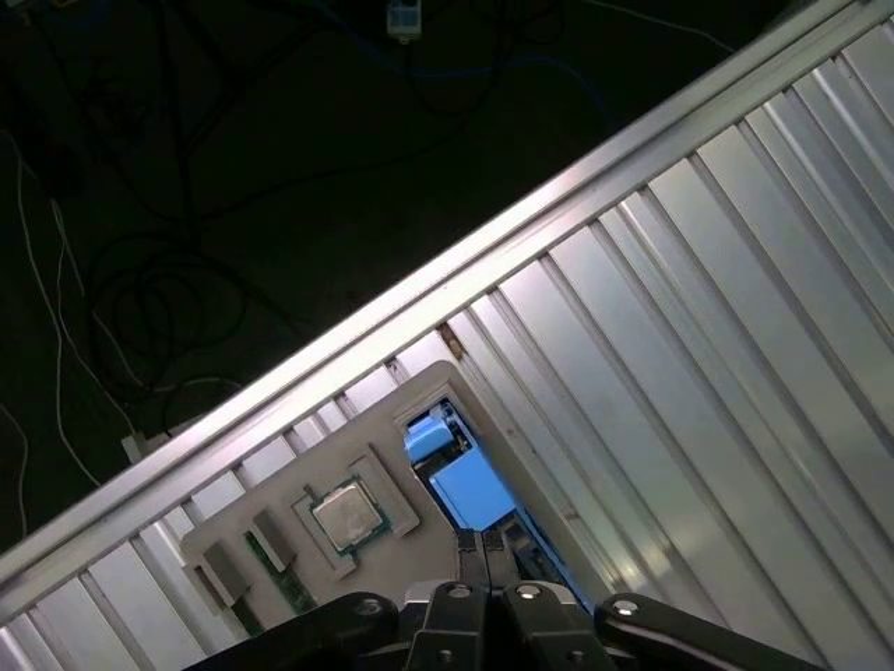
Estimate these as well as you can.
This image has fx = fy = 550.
How far back from the lens is the processor chip @ (349, 517)?
Approximately 0.331m.
Would a 0.06m slot accommodate the processor chip @ (349, 517) widthwise? Yes or no?
yes
